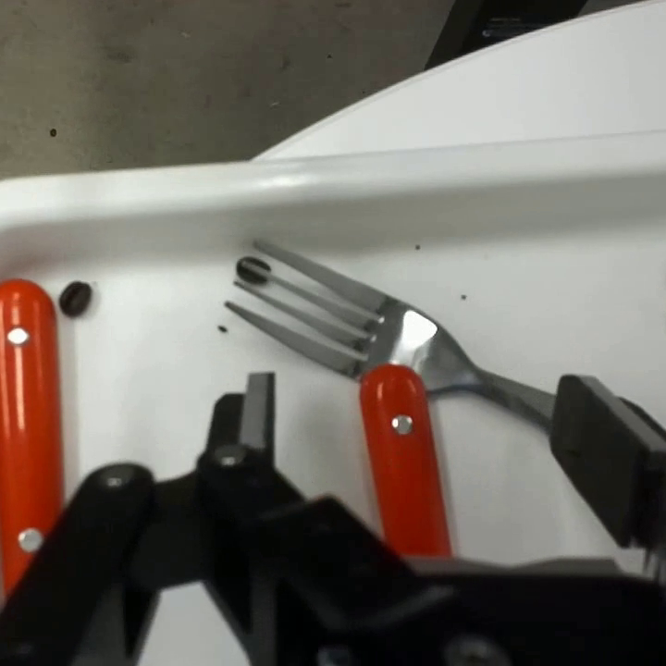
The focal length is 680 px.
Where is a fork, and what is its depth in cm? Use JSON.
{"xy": [381, 331], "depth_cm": 18.6}
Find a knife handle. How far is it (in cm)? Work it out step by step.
Location: (393, 399)
Edge pixels: (371, 468), (435, 457)
Span in pixels = √((435 − 371)² + (468 − 457)²) = 65 px
Real span ≈ 1.7 cm
Depth = focal length × real span / span in pixels = 680 × 1.7 / 65 = 17.8 cm
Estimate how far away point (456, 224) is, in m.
0.190
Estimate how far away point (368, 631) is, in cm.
7.8
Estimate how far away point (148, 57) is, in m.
1.023
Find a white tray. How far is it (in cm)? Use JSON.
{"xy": [558, 225], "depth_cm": 19.6}
